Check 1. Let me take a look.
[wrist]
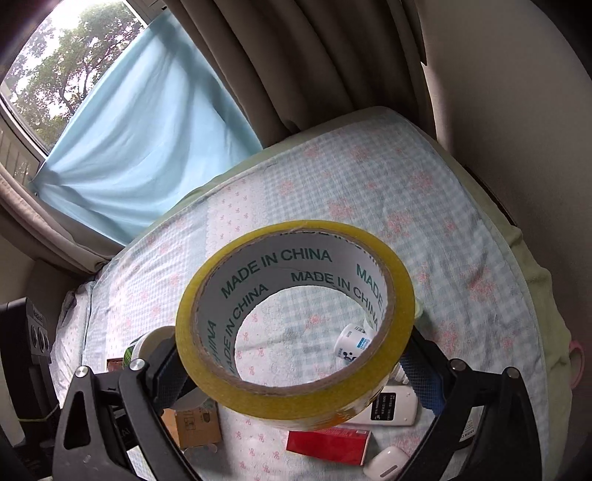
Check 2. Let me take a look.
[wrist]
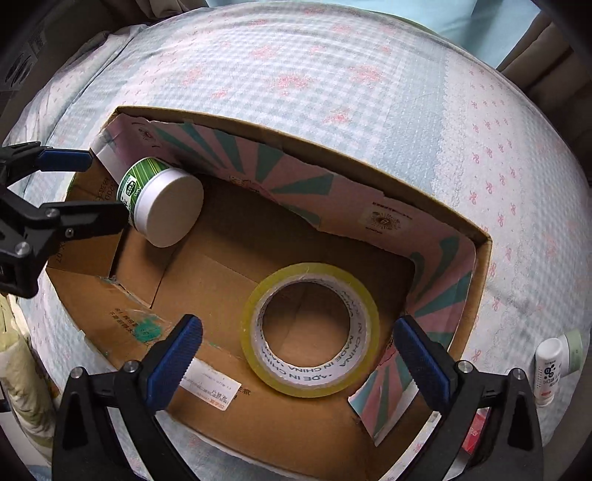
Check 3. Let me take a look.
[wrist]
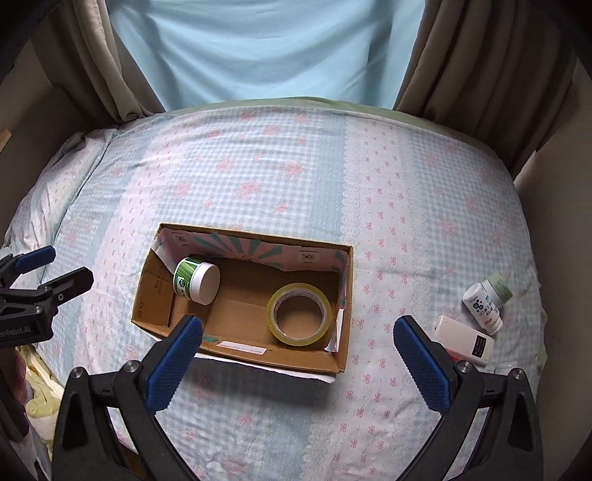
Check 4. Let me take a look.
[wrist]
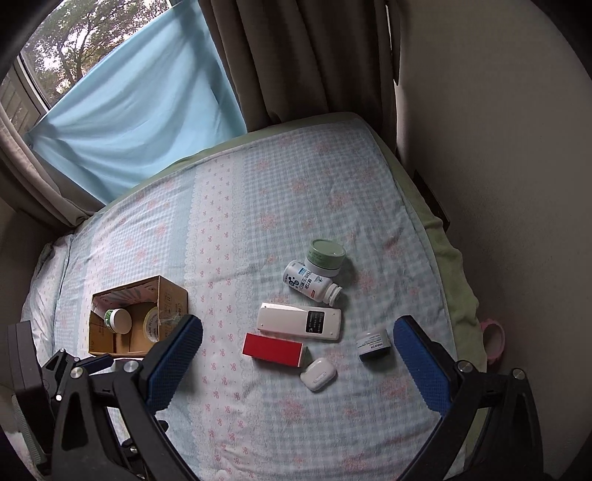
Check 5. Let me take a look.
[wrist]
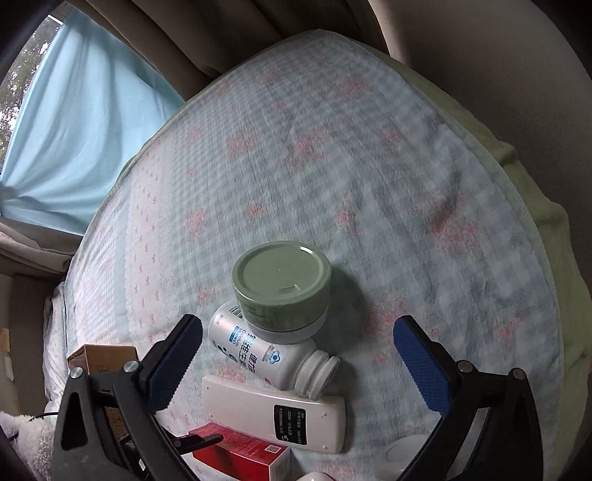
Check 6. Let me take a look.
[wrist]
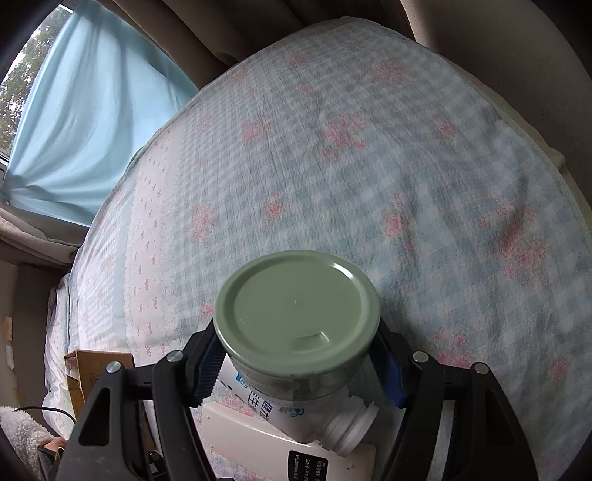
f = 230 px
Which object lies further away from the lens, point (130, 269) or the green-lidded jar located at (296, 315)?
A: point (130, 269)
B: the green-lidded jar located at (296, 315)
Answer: A
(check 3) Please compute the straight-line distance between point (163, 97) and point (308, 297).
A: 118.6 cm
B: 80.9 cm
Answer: A
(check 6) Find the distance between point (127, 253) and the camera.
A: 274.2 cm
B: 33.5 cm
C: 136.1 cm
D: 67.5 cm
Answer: B
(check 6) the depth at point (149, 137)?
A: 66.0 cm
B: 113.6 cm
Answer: A
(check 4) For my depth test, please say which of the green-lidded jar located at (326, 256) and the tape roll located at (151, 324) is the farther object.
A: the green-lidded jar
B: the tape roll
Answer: B
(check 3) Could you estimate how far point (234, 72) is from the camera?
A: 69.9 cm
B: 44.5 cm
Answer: A
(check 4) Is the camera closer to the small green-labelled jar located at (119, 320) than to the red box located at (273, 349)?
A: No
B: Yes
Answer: A
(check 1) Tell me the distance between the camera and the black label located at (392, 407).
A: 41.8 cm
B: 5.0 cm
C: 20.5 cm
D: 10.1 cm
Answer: C
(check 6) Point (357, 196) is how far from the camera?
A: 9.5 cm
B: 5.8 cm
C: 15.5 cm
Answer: C
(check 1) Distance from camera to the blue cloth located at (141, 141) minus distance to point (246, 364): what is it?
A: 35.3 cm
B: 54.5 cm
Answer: A
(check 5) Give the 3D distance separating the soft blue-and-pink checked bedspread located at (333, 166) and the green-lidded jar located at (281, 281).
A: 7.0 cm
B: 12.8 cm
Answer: B
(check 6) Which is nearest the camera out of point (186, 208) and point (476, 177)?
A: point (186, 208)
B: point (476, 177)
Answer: B
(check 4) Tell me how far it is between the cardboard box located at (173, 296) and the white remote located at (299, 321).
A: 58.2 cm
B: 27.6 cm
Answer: B
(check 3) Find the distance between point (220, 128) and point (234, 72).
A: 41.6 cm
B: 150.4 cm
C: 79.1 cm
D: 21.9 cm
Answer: A
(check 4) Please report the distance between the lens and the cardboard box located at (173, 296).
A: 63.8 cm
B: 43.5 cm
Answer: B
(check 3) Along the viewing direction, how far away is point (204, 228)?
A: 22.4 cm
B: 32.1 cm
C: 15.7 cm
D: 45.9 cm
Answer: B
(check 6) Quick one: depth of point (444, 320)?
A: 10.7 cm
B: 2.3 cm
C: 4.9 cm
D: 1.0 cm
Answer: A
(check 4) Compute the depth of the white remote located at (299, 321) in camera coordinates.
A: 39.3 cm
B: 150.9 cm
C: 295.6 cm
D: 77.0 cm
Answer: A
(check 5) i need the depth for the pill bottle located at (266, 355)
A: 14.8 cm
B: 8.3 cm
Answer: A
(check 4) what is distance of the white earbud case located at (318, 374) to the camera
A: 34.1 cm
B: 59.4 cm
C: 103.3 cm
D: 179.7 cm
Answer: A
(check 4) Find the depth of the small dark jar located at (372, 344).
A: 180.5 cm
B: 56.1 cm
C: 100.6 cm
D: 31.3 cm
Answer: D
